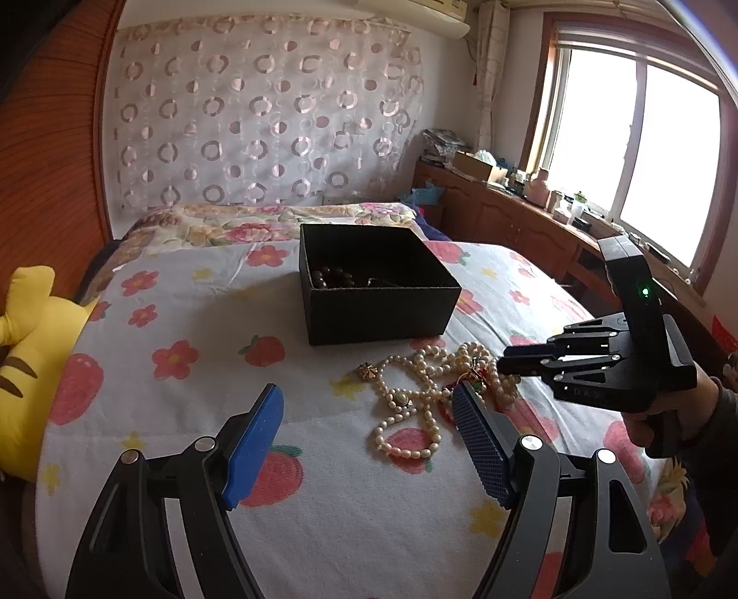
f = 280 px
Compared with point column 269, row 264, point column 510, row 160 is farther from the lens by 139.6 centimeters.
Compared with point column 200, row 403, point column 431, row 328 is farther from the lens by 8.8 centimeters.
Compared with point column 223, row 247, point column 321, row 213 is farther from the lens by 92.7 centimeters.
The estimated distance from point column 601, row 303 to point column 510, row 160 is 129.6 centimeters.
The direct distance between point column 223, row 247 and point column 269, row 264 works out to 8.6 centimeters.
